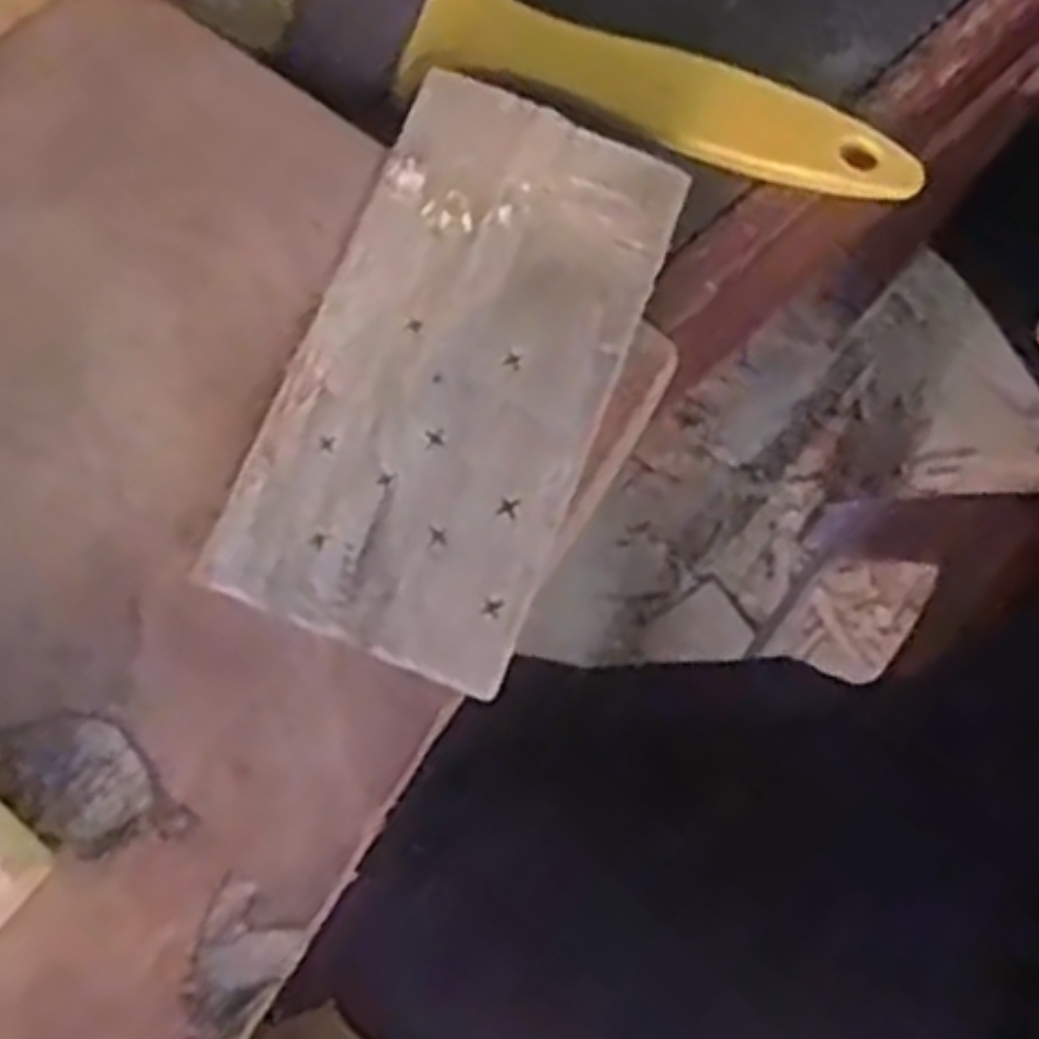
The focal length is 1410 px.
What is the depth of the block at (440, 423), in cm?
27.8
